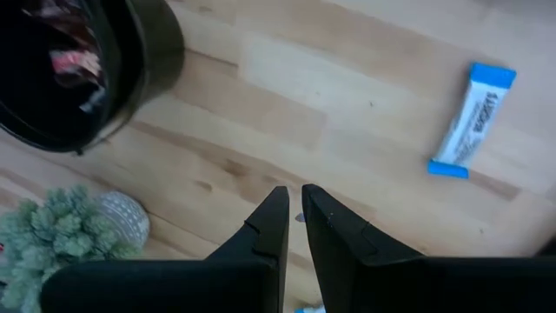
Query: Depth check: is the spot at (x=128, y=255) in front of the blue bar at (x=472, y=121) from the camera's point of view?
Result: No.
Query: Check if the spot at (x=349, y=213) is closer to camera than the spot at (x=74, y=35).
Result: Yes.
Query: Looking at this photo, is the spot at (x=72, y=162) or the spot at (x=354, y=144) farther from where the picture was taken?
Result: The spot at (x=72, y=162).
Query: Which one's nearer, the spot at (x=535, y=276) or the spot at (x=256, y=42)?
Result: The spot at (x=535, y=276).
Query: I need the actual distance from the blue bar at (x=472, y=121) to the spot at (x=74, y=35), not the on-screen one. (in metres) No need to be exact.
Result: 0.33 m.
